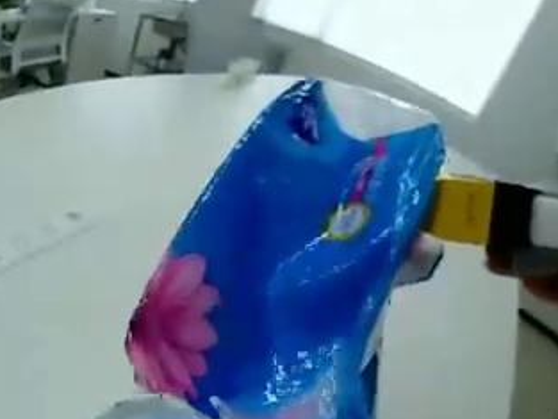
Is the surface at [207, 79] farther from the camera than the surface at [16, 250]? True or false? -> True
Is the surface at [172, 209] farther from the camera than the surface at [177, 54]? True or false? -> False
Is the surface at [225, 61] farther from the camera than the surface at [382, 49]? True or false? -> False
